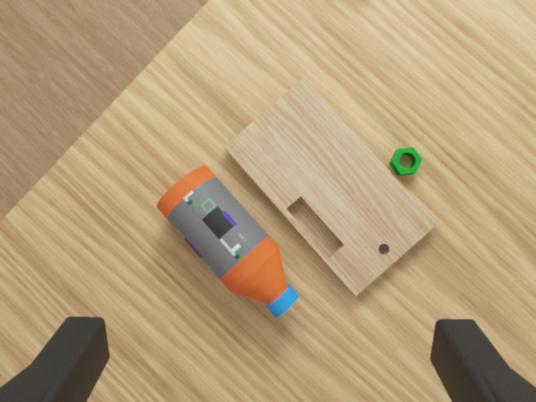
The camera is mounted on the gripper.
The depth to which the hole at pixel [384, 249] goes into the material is 12 millimeters.
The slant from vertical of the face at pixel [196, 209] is 90 degrees.
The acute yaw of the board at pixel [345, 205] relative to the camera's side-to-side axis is 49 degrees.
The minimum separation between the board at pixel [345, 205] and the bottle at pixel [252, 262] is 26 millimeters.
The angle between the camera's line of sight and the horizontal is 86 degrees.
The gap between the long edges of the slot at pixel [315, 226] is 19 millimeters.
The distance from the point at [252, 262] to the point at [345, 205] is 111 millimeters.
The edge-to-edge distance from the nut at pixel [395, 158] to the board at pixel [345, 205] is 7 millimeters.
